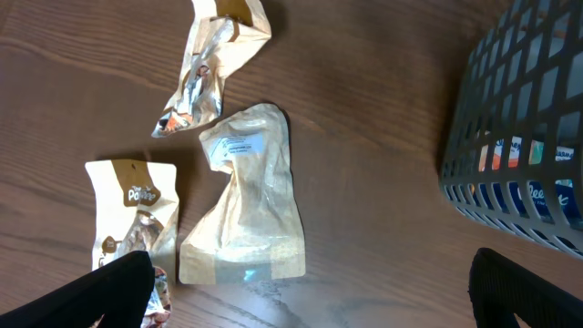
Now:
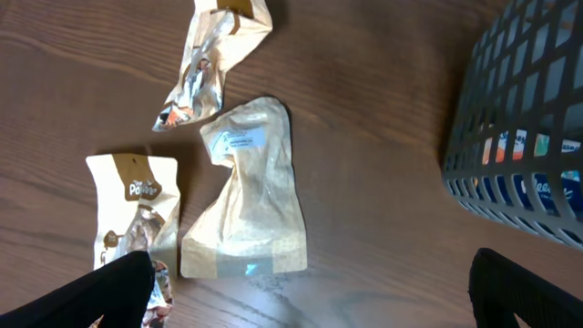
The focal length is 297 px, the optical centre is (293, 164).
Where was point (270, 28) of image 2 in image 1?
[268, 36]
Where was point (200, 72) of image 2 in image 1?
[200, 78]
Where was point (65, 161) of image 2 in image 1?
[63, 167]
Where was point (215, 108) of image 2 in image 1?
[214, 115]
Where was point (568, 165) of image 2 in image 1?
[563, 173]
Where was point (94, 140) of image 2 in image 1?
[93, 146]
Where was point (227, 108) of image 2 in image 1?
[226, 115]
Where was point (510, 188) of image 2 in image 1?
[506, 195]
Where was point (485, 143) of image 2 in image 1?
[482, 150]
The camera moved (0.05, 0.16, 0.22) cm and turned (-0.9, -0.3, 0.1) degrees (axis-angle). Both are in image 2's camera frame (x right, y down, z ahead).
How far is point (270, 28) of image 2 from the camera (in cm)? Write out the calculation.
Match in image 1: (268, 36)
Lens distortion: small
Without the rotation = (268, 36) rotated by (0.9, 0.3, -0.1) degrees = (269, 31)
Parallax in y = 31 - 28 = 3 px, too small to triangulate
Depth ≈ 34.9 cm
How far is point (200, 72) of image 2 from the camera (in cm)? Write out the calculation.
Match in image 1: (200, 78)
Lens distortion: small
Without the rotation = (200, 78) rotated by (0.9, 0.3, -0.1) degrees = (201, 73)
Parallax in x = 201 - 200 = 1 px, too small to triangulate
Depth ≈ 35.6 cm
